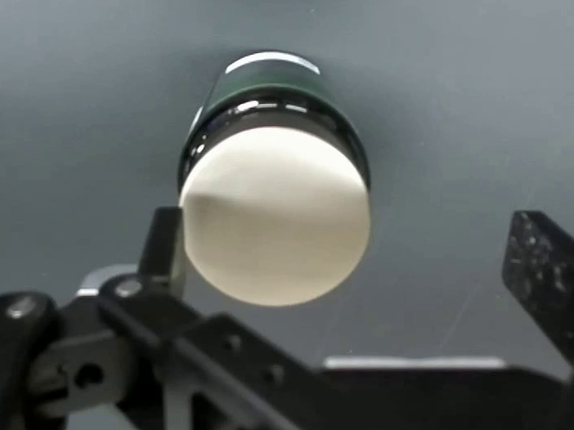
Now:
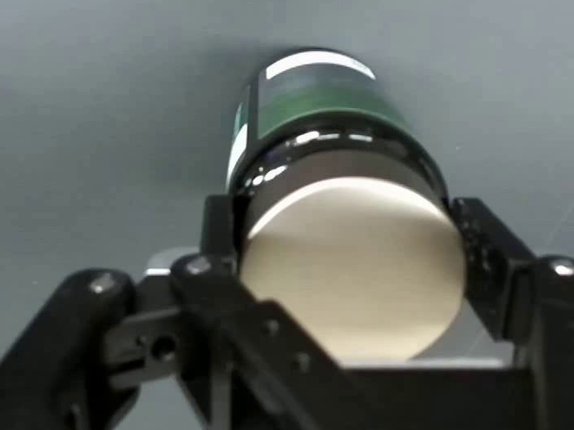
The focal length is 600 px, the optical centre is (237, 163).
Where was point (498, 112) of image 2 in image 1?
[457, 110]
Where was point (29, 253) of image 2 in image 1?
[38, 246]
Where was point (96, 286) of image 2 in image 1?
on the gripper
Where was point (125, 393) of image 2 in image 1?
on the gripper
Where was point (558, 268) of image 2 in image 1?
on the gripper
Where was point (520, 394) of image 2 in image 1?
on the gripper
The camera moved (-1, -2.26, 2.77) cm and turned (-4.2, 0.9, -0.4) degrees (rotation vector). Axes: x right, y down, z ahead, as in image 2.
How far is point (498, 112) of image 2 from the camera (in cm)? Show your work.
Match in image 1: (457, 110)
Lens distortion: small
Corrected for the turn = (457, 110) rotated by (4.2, -0.9, 0.4) degrees = (449, 67)
Parallax in x = 449 - 498 = -49 px
Pixels from centre = 449 - 237 = 212 px
Depth = (focal length * move right - pixels from centre * move ahead) / parallax = (600 * (-1) - 212 * 2.77) / (-49) = (-600 - 587.24) / (-49) = -1187.24 / (-49) = 24.2 cm
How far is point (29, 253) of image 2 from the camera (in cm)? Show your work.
Match in image 1: (38, 246)
Lens distortion: small
Corrected for the turn = (38, 246) rotated by (4.2, -0.9, 0.4) degrees = (29, 200)
Parallax in y = 200 - 253 = -53 px
Pixels from centre = 200 - 163 = 37 px
Depth = (focal length * move down - pixels from centre * move ahead) / parallax = (600 * (-2.26) - 37 * 2.77) / (-53) = (-1356 - 102.49) / (-53) = -1458.49 / (-53) = 27.5 cm
